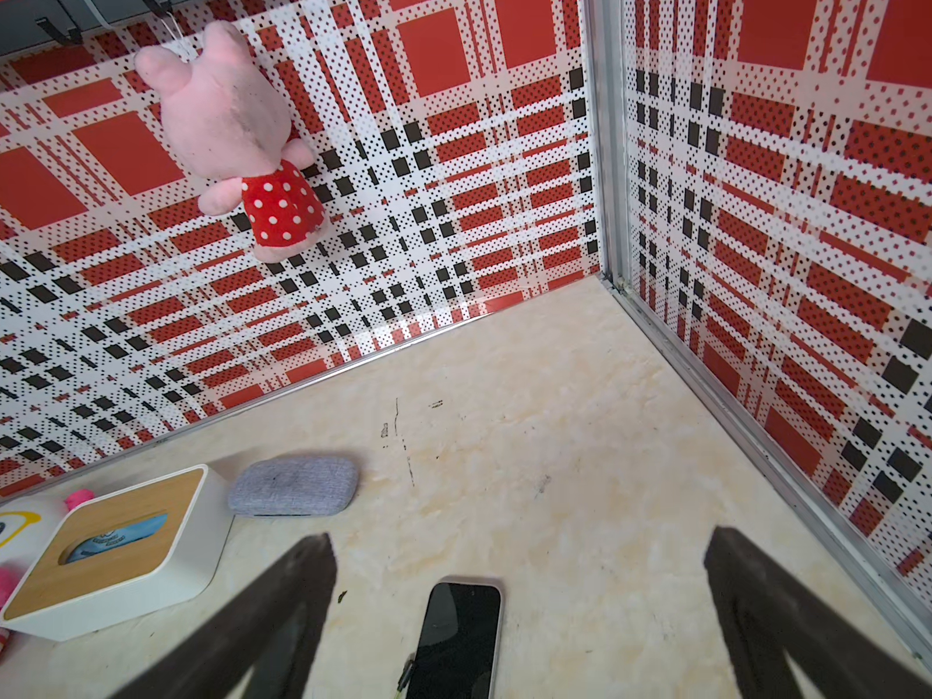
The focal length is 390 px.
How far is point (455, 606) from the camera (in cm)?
35.2
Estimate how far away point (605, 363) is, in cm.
52.3
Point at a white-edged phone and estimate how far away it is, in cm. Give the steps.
Location: (461, 635)
Edges: (419, 637), (496, 648)
Size in pixels = √((496 − 419)² + (648 − 637)²) = 78 px
True size ≈ 7.0 cm
Depth = focal length × true size ÷ size in pixels = 390 × 7.0 ÷ 78 = 35.0 cm
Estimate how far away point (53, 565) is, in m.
0.42
